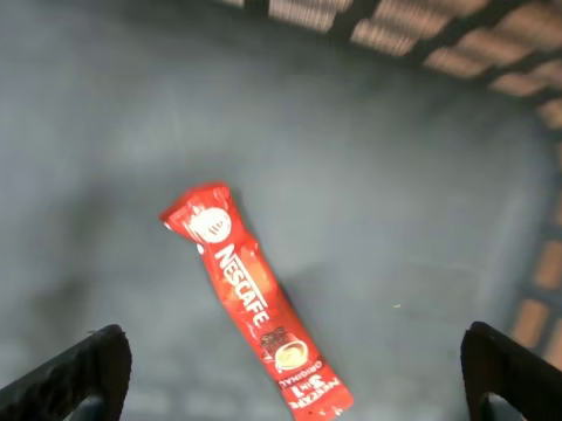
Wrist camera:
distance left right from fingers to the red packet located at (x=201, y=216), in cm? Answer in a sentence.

To be in line with the red packet located at (x=201, y=216), the fingertips should slide 4.6 cm left.

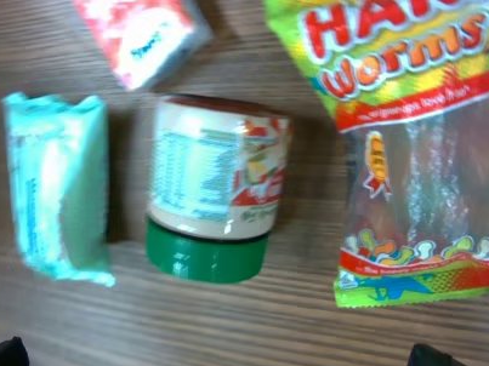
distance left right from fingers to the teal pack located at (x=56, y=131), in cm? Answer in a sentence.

To be in line with the teal pack located at (x=56, y=131), the fingertips should slide 9.6 cm left.

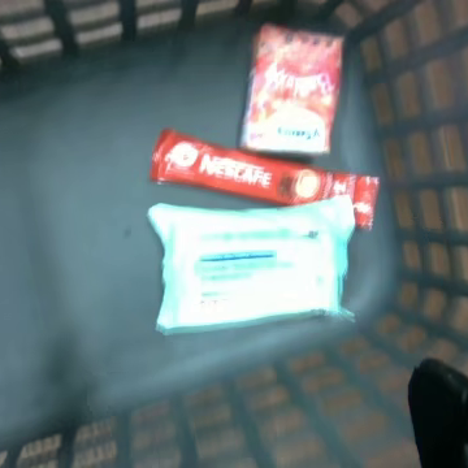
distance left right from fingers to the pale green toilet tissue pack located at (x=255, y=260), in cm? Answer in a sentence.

To be in line with the pale green toilet tissue pack located at (x=255, y=260), the fingertips should slide 4.1 cm right.

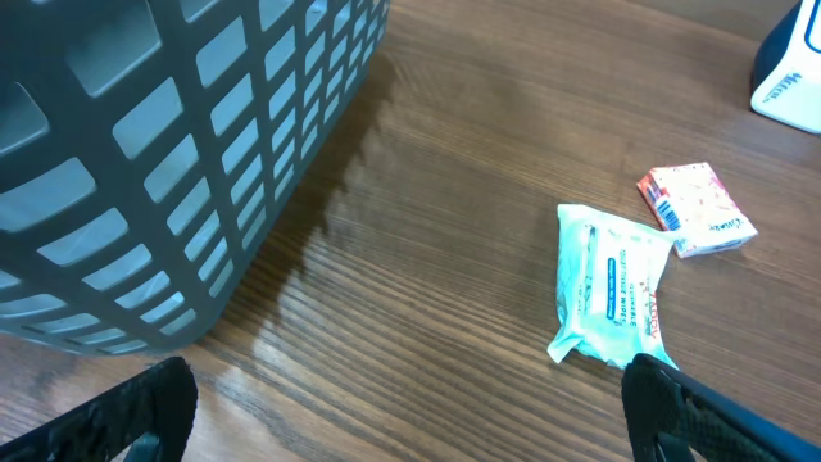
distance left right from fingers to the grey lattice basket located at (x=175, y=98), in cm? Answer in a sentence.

To be in line with the grey lattice basket located at (x=175, y=98), the fingertips should slide 7.1 cm left.

